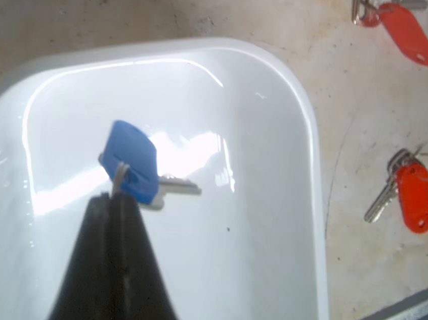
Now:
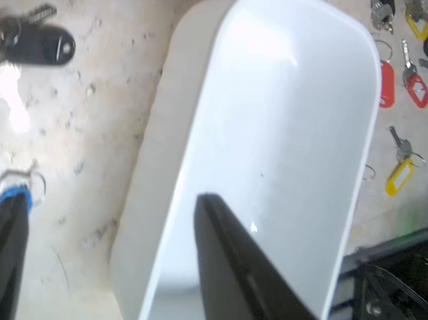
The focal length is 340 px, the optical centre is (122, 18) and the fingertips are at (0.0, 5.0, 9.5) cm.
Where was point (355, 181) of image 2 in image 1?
[313, 240]
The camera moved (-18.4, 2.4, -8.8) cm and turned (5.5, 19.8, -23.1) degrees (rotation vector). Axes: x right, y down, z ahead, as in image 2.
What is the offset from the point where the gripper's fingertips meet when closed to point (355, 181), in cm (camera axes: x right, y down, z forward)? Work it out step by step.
In image 1: (313, 240)
Lens distortion: small
With the camera's turn undone = (313, 240) rotated by (-5.5, -19.8, 23.1) degrees = (87, 304)
Parallax in x = 87 - 355 = -268 px
Pixels from centre = 87 - 122 = -35 px
Depth = (focal length * move right - pixels from centre * move ahead) / parallax = (340 * (-18.4) - (-35) * (-8.8)) / (-268) = (-6256 - 308) / (-268) = -6564 / (-268) = 24.5 cm
Right of the camera: about 16.9 cm
Down from the camera: about 11.1 cm
From the fingertips = (right, down, depth) - fingertips = (16.9, 11.1, 24.5) - (0.0, 5.0, 9.5) = (16.9, 6.1, 15.0) cm
Between the fingers? no
